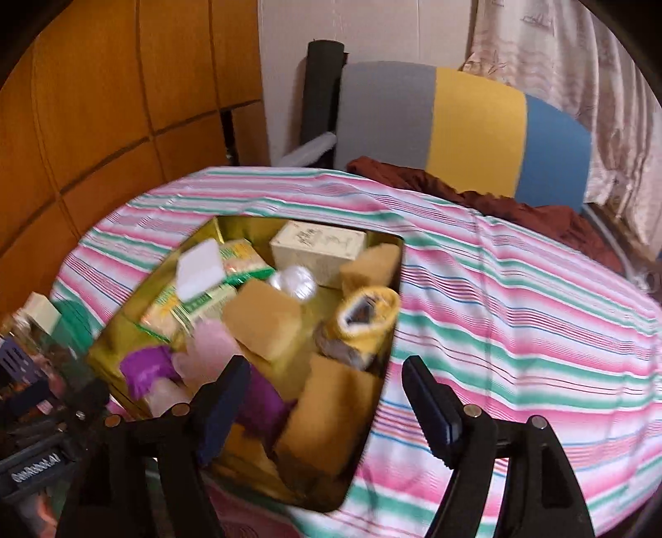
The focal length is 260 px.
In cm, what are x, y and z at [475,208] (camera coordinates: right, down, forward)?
(31.2, -16.6, 44.2)

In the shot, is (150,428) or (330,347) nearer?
(150,428)

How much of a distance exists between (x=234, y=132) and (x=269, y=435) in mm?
1202

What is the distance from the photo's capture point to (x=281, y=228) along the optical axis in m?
0.296

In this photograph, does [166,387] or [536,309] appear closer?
[166,387]

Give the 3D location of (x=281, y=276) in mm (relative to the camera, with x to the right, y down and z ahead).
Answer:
(-44, -12, 258)

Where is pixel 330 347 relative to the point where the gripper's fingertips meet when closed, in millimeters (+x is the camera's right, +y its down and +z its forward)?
(3, 8, 59)

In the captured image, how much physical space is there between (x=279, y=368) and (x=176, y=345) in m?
0.119

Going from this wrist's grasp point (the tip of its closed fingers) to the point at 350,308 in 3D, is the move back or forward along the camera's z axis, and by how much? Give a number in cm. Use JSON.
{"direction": "forward", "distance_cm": 6.2}

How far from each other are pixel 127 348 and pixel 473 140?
1.098 meters

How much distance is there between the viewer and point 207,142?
85.3 cm

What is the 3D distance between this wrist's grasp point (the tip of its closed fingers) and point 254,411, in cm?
7.1

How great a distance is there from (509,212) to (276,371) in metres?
0.520

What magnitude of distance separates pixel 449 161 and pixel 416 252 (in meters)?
0.715

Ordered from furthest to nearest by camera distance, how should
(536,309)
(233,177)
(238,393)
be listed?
(233,177) → (536,309) → (238,393)

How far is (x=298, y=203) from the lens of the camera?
0.438m

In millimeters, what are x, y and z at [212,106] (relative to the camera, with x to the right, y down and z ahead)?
(-472, -759, 784)

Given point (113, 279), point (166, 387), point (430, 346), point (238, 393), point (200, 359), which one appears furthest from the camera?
point (113, 279)

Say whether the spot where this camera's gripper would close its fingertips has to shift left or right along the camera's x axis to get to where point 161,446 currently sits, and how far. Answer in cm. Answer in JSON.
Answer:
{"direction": "left", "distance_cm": 5.0}

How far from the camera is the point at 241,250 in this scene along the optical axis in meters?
0.302

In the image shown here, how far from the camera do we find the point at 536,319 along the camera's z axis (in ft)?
0.784

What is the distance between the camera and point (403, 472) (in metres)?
0.147

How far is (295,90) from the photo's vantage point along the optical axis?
1022 millimetres

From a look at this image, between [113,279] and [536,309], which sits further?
[113,279]

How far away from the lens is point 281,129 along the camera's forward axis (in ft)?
3.979

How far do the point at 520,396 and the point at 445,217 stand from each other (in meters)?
0.311

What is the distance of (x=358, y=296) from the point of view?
0.200m
